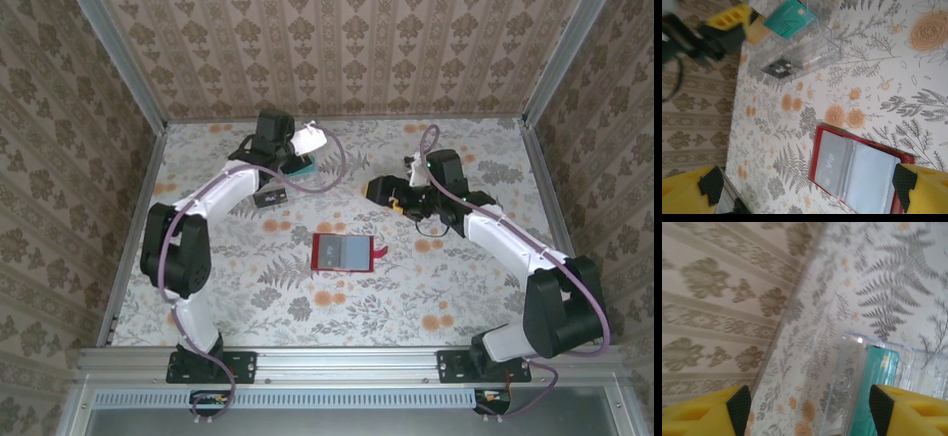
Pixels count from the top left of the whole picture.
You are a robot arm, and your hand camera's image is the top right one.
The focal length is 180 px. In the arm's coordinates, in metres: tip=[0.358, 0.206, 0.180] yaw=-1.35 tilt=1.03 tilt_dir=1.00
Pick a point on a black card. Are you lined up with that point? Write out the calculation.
Black card: pixel (779, 68)
Going straight down, the gripper lands at: (916, 155)
Gap right in the image ~ -0.230 m
Gap up in the image ~ 0.180 m
Image right, in the arm's axes = (cos(yaw), sin(yaw)) = (cos(-1.35), sin(-1.35)) = (0.219, -0.976)
Image up, in the arm's axes = (-sin(yaw), cos(yaw)) = (0.976, 0.219)
Move = gap right * image right + gap up * image up = -0.230 * (0.219, -0.976) + 0.180 * (0.976, 0.219) = (0.125, 0.264) m
Target = tip + move = (0.358, 0.206) + (0.125, 0.264) = (0.483, 0.470) m
Distance to move = sqrt(0.125**2 + 0.264**2) = 0.292 m
Lined up (within 0.02 m)? 0.292 >= 0.02, so no
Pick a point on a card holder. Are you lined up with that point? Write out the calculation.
Card holder: pixel (854, 167)
Going straight down, the gripper lands at: (916, 155)
Gap right in the image ~ -0.082 m
Gap up in the image ~ -0.018 m
Image right, in the arm's axes = (cos(yaw), sin(yaw)) = (cos(-1.35), sin(-1.35)) = (0.219, -0.976)
Image up, in the arm's axes = (-sin(yaw), cos(yaw)) = (0.976, 0.219)
Move = gap right * image right + gap up * image up = -0.082 * (0.219, -0.976) + (-0.018) * (0.976, 0.219) = (-0.036, 0.076) m
Target = tip + move = (0.358, 0.206) + (-0.036, 0.076) = (0.322, 0.282) m
Distance to move = sqrt((-0.036)**2 + 0.076**2) = 0.084 m
Lined up (within 0.02 m)? 0.084 >= 0.02, so no
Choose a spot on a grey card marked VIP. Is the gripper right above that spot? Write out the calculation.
Grey card marked VIP: pixel (832, 165)
Going straight down, the gripper lands at: (916, 155)
Gap right in the image ~ -0.121 m
Gap up in the image ~ -0.017 m
Image right, in the arm's axes = (cos(yaw), sin(yaw)) = (cos(-1.35), sin(-1.35)) = (0.219, -0.976)
Image up, in the arm's axes = (-sin(yaw), cos(yaw)) = (0.976, 0.219)
Move = gap right * image right + gap up * image up = -0.121 * (0.219, -0.976) + (-0.017) * (0.976, 0.219) = (-0.043, 0.114) m
Target = tip + move = (0.358, 0.206) + (-0.043, 0.114) = (0.315, 0.320) m
Distance to move = sqrt((-0.043)**2 + 0.114**2) = 0.122 m
Lined up (within 0.02 m)? 0.122 >= 0.02, so no
